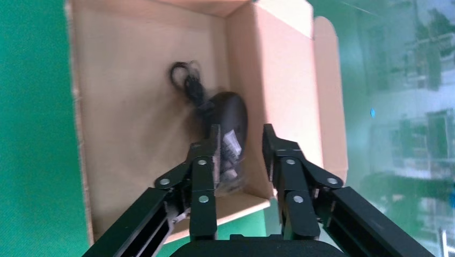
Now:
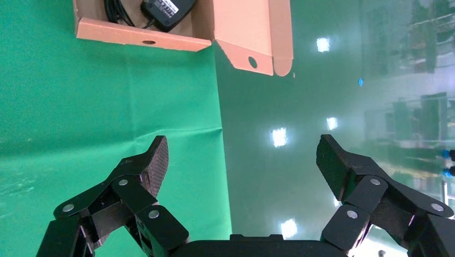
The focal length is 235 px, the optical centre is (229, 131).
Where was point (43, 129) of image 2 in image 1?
out of view
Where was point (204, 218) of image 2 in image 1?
out of view
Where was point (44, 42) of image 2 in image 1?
out of view
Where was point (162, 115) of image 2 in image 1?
out of view
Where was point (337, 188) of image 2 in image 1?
on the gripper
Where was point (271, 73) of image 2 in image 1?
hidden
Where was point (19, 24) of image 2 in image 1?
out of view
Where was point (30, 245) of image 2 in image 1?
out of view
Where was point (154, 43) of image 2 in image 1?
hidden
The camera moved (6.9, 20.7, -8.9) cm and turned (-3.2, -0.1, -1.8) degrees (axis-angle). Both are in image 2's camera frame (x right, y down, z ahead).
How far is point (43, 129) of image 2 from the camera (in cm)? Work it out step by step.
Match in image 1: out of view, so can't triangulate
Depth by eye ≈ 28.2 cm
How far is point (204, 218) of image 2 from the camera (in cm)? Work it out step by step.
Match in image 1: out of view, so can't triangulate
Depth by eye ≈ 41.1 cm
